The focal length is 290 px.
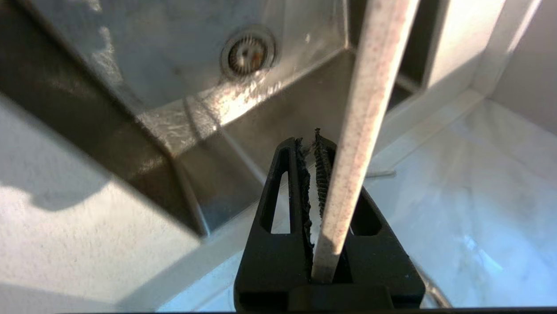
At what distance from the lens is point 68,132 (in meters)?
0.269

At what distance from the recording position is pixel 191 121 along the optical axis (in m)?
0.566

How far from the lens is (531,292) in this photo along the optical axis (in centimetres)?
43.4

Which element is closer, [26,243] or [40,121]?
[40,121]

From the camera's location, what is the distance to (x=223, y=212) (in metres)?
0.512

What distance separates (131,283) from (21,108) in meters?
0.312

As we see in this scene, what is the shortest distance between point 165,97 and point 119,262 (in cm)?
27.6

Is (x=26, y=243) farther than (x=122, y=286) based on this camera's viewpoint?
No

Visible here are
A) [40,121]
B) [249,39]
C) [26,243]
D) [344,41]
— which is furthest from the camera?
[344,41]

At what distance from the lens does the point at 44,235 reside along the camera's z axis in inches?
11.50

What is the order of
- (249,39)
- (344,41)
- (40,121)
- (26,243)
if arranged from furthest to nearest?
(344,41) > (249,39) > (26,243) > (40,121)

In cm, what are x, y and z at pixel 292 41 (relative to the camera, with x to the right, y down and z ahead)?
(2.7, -23.4, 57.6)

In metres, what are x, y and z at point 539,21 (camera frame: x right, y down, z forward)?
(0.451, -0.235, 0.483)

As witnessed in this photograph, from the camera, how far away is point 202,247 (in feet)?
1.570

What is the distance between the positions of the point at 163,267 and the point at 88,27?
363mm

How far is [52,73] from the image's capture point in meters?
0.310

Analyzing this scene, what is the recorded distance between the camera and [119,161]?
0.347 metres

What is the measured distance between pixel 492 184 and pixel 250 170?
0.463 meters

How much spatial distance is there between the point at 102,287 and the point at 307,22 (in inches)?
22.33

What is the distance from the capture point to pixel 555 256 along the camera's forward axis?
451 mm

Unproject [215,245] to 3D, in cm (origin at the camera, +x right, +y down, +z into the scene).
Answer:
(-11.0, 15.5, 50.0)

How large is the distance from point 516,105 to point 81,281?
0.838 m
